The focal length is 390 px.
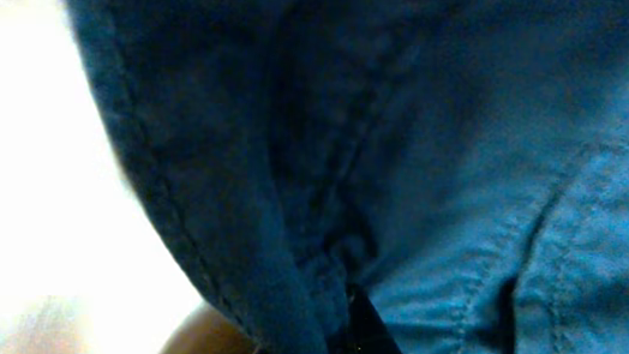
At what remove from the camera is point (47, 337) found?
0.346 feet

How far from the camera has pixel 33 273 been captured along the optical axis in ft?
0.311

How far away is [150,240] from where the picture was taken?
95 millimetres

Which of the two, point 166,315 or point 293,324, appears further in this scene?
point 166,315

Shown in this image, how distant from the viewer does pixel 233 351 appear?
0.123 metres

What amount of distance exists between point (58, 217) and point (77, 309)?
2.9 cm

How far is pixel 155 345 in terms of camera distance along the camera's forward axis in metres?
0.115

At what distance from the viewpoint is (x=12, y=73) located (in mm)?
73

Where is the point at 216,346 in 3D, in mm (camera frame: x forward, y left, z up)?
(121, 30, -52)

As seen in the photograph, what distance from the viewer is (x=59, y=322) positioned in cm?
10.4

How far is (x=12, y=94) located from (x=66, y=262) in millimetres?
42

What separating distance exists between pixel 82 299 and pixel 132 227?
28mm

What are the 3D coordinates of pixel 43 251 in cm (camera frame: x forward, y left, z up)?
(9.3, 6.3, -1.7)

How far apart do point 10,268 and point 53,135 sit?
3.8 centimetres

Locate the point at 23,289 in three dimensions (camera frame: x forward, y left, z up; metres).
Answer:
(0.097, 0.071, -0.027)

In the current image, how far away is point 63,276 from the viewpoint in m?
0.097

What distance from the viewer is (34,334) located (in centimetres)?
10.4

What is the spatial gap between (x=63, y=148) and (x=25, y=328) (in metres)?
0.055

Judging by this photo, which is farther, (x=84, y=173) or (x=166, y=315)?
(x=166, y=315)
